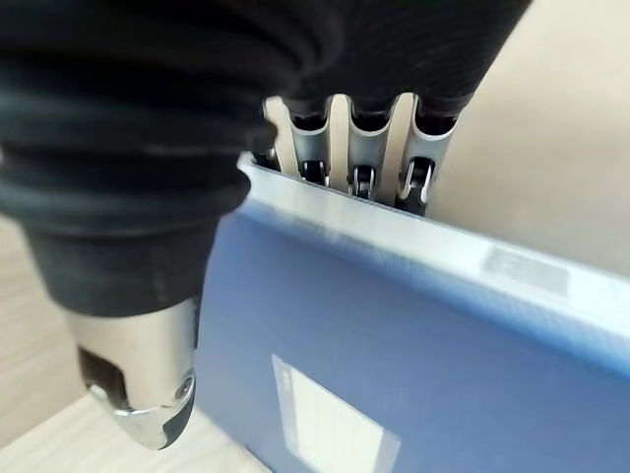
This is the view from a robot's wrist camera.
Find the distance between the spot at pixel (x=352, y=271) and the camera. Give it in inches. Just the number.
4
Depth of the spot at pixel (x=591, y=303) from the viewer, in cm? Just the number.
7
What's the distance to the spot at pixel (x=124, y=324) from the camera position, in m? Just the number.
0.06
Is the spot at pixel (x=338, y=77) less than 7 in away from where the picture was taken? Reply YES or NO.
YES.
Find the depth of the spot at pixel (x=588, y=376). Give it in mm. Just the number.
69
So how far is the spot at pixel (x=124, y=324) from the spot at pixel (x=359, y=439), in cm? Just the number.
13
